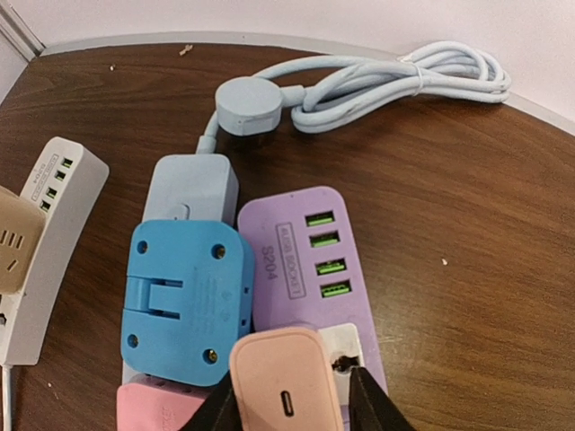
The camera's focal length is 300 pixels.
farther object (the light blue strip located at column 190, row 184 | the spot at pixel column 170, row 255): light blue strip located at column 190, row 184
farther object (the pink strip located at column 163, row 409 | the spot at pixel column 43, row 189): spot at pixel column 43, row 189
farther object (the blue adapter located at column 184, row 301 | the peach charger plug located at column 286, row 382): blue adapter
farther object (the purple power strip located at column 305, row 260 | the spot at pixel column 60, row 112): spot at pixel column 60, row 112
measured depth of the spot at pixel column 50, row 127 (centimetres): 21
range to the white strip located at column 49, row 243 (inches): 6
